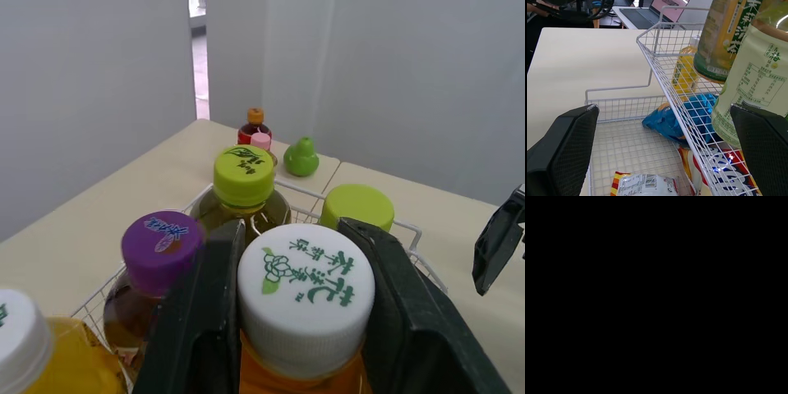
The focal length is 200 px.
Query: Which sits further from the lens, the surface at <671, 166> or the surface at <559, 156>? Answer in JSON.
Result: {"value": "surface at <671, 166>"}
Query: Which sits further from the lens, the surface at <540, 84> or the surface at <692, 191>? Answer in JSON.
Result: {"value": "surface at <540, 84>"}
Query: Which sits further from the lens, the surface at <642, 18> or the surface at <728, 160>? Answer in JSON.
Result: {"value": "surface at <642, 18>"}
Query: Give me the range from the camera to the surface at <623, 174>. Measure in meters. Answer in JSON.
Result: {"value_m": 0.290}
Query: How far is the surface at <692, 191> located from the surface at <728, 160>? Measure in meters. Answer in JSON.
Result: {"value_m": 0.071}
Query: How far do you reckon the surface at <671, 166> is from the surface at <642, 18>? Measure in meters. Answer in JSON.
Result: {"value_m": 1.070}
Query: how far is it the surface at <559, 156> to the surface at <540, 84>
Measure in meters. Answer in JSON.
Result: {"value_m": 0.438}
